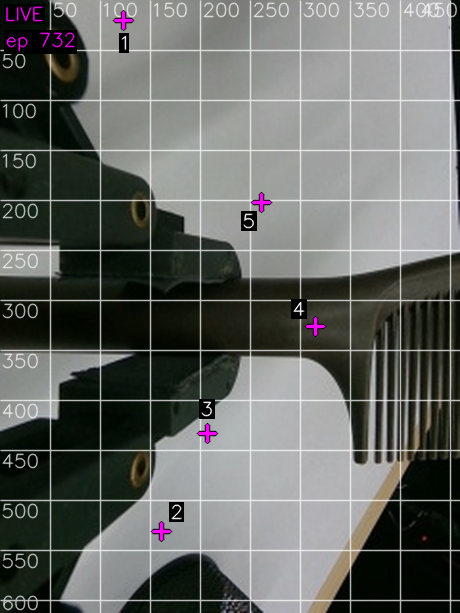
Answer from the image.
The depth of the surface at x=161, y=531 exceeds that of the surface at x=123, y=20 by 0.074 meters.
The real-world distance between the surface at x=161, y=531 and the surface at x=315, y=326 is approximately 0.193 meters.
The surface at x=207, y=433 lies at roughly 0.239 meters from the camera.
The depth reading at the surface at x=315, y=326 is 0.086 meters.
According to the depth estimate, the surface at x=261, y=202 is 0.230 meters from the camera.
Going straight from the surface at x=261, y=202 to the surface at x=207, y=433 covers 0.134 meters.
